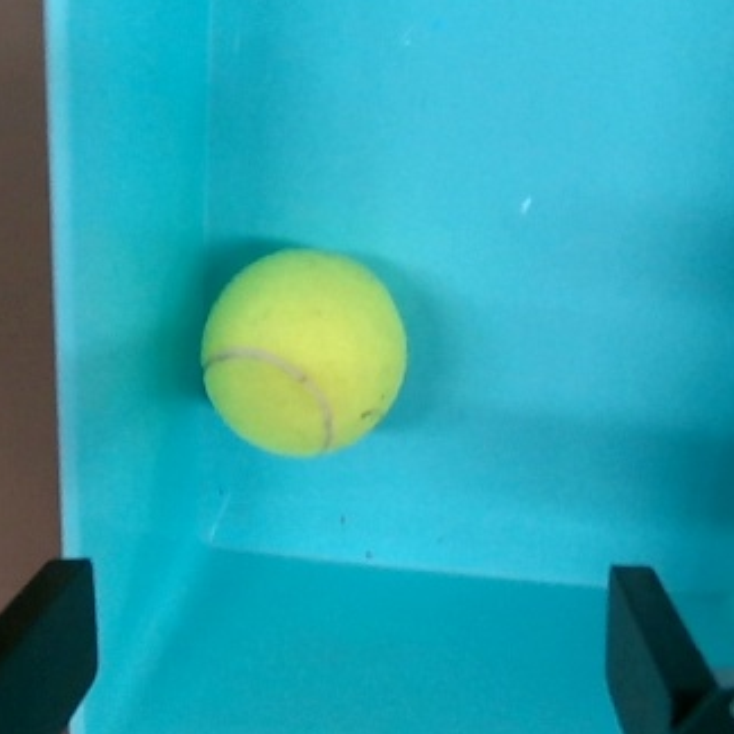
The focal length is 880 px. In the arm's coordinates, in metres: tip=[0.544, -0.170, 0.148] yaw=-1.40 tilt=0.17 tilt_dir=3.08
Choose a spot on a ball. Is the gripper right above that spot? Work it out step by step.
Ball: at (303, 348)
Where the gripper would land: (388, 376)
Gap right in the picture ≈ -0.023 m
Gap up in the picture ≈ 0.014 m
Picture right, in the arm's axes = (cos(yaw), sin(yaw)) = (cos(-1.40), sin(-1.40)) = (0.170, -0.985)
Picture up, in the arm's axes = (-sin(yaw), cos(yaw)) = (0.985, 0.170)
Move = gap right · picture right + gap up · picture up = -0.023 · (0.170, -0.985) + 0.014 · (0.985, 0.170) = (0.010, 0.025) m
Goal = tip + move = (0.544, -0.170) + (0.010, 0.025) = (0.554, -0.145) m
Length of the move = √(0.010² + 0.025²) = 0.027 m
Lined up (within 0.02 m)? 0.027 ≥ 0.02, so no
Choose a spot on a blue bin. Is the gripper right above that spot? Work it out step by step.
Blue bin: at (694, 55)
Where the gripper would land: (388, 376)
Gap right in the picture ≈ 0.092 m
Gap up in the picture ≈ 0.090 m
Picture right, in the arm's axes = (cos(yaw), sin(yaw)) = (cos(-1.40), sin(-1.40)) = (0.170, -0.985)
Picture up, in the arm's axes = (-sin(yaw), cos(yaw)) = (0.985, 0.170)
Move = gap right · picture right + gap up · picture up = 0.092 · (0.170, -0.985) + 0.090 · (0.985, 0.170) = (0.104, -0.075) m
Goal = tip + move = (0.544, -0.170) + (0.104, -0.075) = (0.648, -0.245) m
Length of the move = √(0.104² + (-0.075)²) = 0.128 m
Lined up (within 0.02 m)? 0.128 ≥ 0.02, so no
